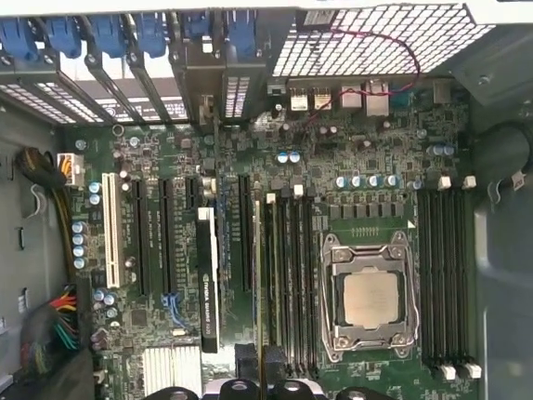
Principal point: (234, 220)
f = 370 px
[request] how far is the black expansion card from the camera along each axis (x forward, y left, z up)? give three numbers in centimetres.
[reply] (22.1, 1.5, -3.6)
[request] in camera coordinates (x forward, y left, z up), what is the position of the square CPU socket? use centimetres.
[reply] (28.8, -10.7, -6.2)
